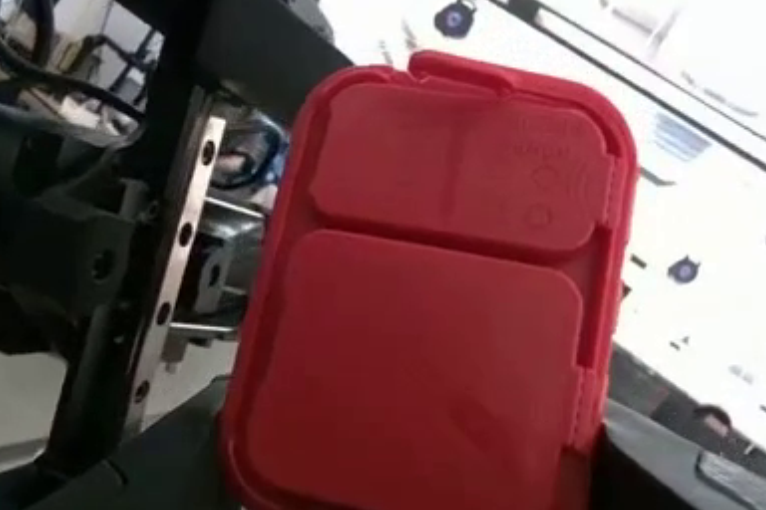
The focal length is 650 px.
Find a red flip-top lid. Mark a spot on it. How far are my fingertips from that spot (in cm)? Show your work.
Where the fingertips would meet: pixel (396, 408), depth ~ 10.9 cm
Red flip-top lid: pixel (413, 411), depth ~ 8.1 cm
Ahead = object depth - fingertip depth = 8.1 - 10.9 = -2.8 cm
Right of the fingertips ~ -0.1 cm
Down from the fingertips ~ -0.4 cm
Distance = sqrt(ahead**2 + right**2 + down**2) = sqrt((-2.8)**2 + (-0.1)**2 + (-0.4)**2) = 2.8 cm
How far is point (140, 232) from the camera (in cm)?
15.3
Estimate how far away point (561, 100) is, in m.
0.085
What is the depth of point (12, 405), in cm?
249.6
